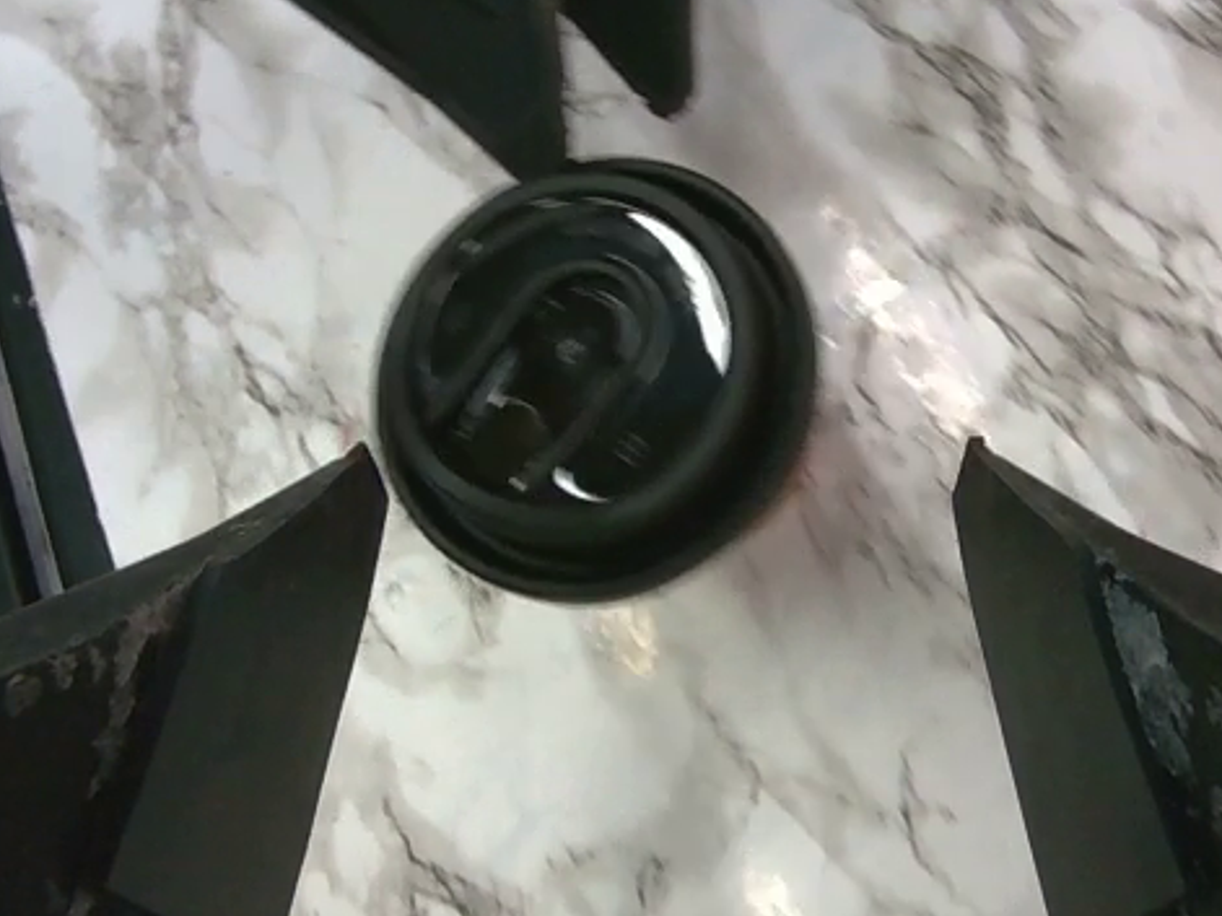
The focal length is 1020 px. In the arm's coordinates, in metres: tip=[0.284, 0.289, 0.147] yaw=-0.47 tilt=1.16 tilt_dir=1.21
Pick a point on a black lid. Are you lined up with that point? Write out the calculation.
Black lid: at (600, 361)
Where the gripper would land if lowered vertically: (711, 504)
Error right in the image ≈ -0.020 m
Error up in the image ≈ 0.026 m
Image right, in the arm's axes = (cos(yaw), sin(yaw)) = (cos(-0.47), sin(-0.47)) = (0.892, -0.453)
Image up, in the arm's axes = (-sin(yaw), cos(yaw)) = (0.453, 0.892)
Move = error right * image right + error up * image up = -0.020 * (0.892, -0.453) + 0.026 * (0.453, 0.892) = (-0.006, 0.032) m
New position = tip + move = (0.284, 0.289) + (-0.006, 0.032) = (0.278, 0.321) m
Distance to move = sqrt((-0.006)^2 + 0.032^2) = 0.033 m
Lined up (within 0.02 m)? 0.033 >= 0.02, so no
